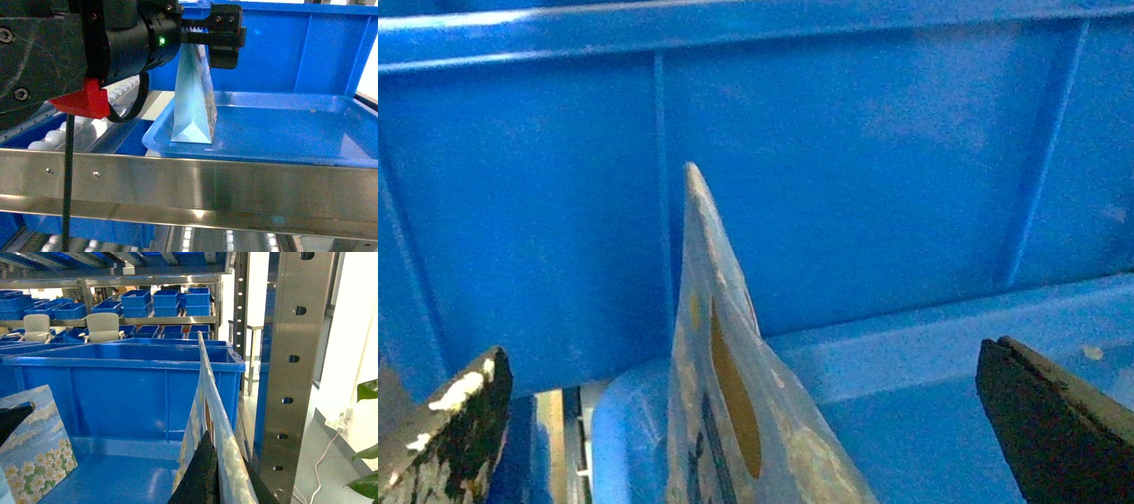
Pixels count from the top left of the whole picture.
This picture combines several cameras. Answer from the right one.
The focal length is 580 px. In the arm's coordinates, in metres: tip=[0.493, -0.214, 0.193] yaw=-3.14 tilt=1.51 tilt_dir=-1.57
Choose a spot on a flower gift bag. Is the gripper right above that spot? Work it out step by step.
Flower gift bag: pixel (735, 463)
Spot straight below the gripper: (751, 371)
Error right in the picture ~ -0.002 m
Error up in the picture ~ 0.001 m
Picture right, in the arm's axes = (cos(yaw), sin(yaw)) = (cos(-3.14), sin(-3.14)) = (-1.000, -0.002)
Picture up, in the arm's axes = (-sin(yaw), cos(yaw)) = (0.002, -1.000)
Move = error right * picture right + error up * picture up = -0.002 * (-1.000, -0.002) + 0.001 * (0.002, -1.000) = (0.002, -0.001) m
Goal = tip + move = (0.493, -0.214) + (0.002, -0.001) = (0.495, -0.215) m
Length of the move = sqrt(0.002**2 + (-0.001)**2) = 0.002 m
Lined up (within 0.02 m)? 0.002 < 0.02, so yes
